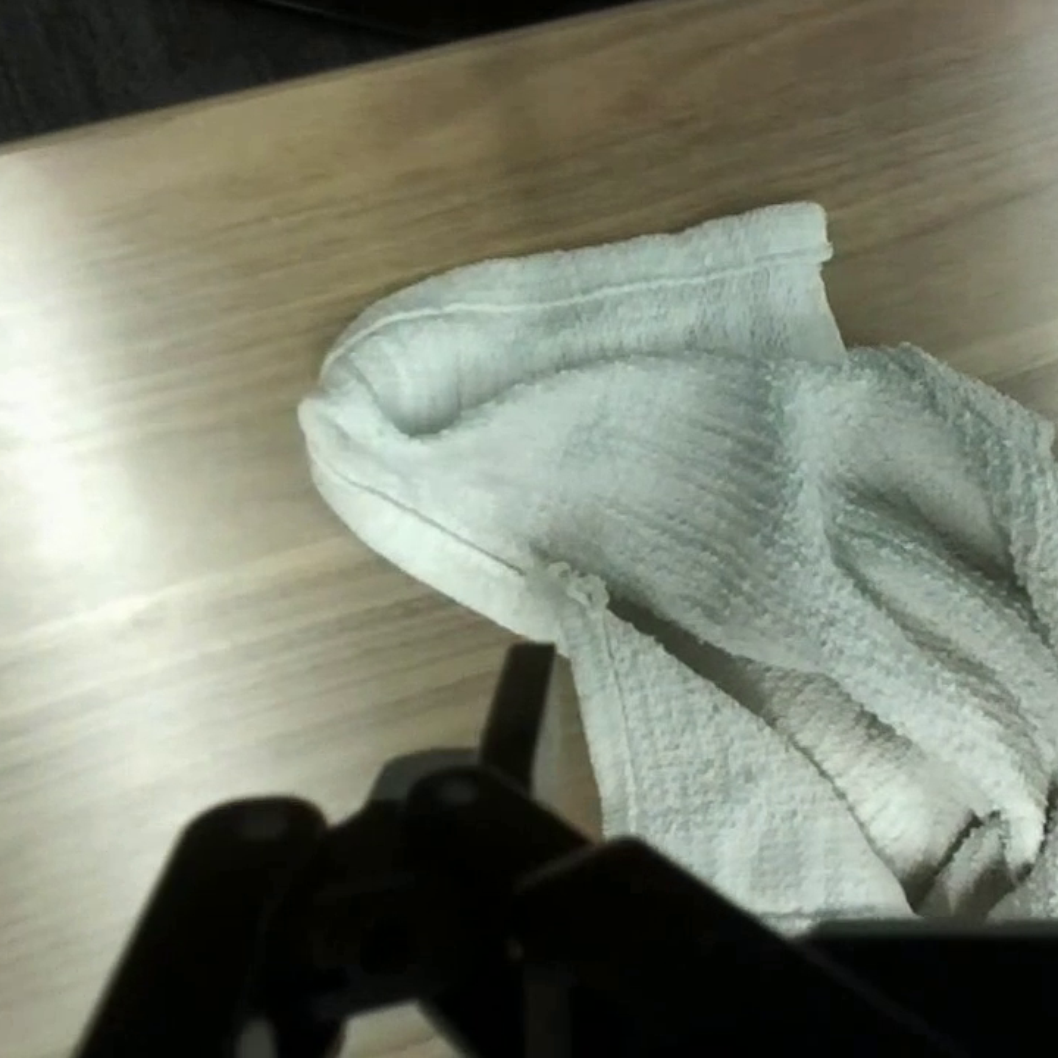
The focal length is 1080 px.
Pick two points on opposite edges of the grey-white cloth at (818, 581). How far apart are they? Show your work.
Actual size: about 14.6 cm
Opposite edges: (604, 805), (999, 394)
Apparent size = sqrt((999 - 604)^2 + (805 - 394)^2) = 570 px
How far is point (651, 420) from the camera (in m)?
0.261
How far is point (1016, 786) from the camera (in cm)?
24.2
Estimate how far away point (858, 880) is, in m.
0.242
